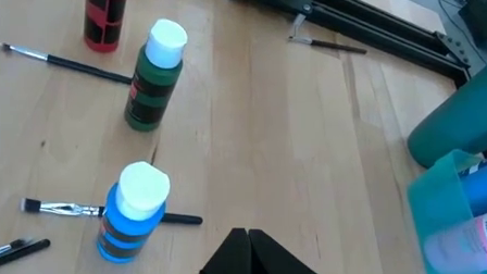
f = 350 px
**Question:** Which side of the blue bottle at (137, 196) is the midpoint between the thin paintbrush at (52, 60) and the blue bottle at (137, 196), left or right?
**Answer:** left

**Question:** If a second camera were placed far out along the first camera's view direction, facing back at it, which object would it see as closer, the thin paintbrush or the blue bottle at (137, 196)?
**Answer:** the thin paintbrush

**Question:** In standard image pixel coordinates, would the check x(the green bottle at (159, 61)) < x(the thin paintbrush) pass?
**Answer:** no

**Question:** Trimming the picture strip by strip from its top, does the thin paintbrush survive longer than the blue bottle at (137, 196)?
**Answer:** no

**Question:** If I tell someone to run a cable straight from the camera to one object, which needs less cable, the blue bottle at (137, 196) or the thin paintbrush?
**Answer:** the blue bottle

